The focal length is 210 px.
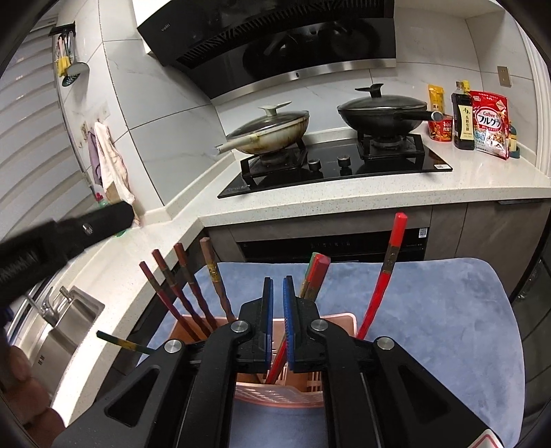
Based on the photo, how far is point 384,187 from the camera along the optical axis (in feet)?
1.550

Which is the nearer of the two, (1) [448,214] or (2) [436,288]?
(2) [436,288]

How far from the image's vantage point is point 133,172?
60.6 centimetres

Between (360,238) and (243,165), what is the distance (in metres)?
0.487

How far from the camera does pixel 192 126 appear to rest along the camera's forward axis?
0.807 metres

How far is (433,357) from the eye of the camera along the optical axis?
199mm

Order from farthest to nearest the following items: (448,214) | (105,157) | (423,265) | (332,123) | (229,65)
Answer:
(332,123), (229,65), (105,157), (448,214), (423,265)

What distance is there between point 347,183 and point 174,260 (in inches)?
20.09

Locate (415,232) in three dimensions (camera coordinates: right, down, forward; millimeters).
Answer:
(382, 1, 503)

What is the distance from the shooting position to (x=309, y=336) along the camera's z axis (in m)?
0.075

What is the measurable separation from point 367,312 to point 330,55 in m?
0.923

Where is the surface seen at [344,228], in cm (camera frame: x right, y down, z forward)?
(18.0, -0.7, 54.8)

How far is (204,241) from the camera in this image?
0.529ft

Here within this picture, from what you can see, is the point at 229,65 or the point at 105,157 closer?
the point at 105,157

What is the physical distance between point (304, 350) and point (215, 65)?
3.324 ft

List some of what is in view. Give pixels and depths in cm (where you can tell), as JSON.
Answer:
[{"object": "dark green chopstick", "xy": [122, 342]}, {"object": "white speckled stone countertop", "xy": [344, 196], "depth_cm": 48.6}, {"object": "basket", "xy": [336, 316], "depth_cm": 16.9}, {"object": "brown wooden chopstick", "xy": [216, 280], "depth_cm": 17.1}, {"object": "bright red chopstick", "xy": [385, 276], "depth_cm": 12.7}, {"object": "blue-grey fleece mat", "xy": [448, 310], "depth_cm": 24.2}]

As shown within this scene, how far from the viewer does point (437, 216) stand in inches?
17.73

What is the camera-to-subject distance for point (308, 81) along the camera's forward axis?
2.604 feet
